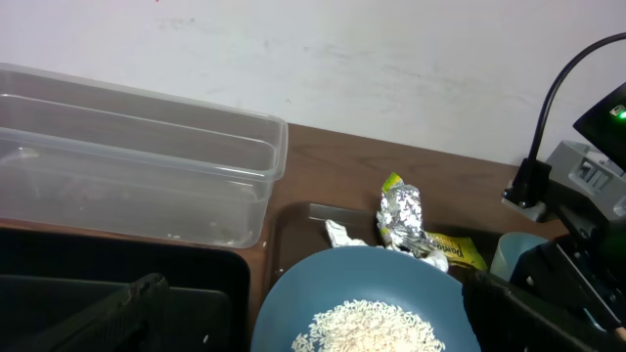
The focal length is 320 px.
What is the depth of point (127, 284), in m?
0.26
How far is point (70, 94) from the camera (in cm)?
34.2
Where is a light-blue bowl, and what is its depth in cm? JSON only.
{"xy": [348, 273], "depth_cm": 28.6}
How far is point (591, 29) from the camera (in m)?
0.56
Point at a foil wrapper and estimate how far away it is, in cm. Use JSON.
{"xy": [398, 216], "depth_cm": 36.5}
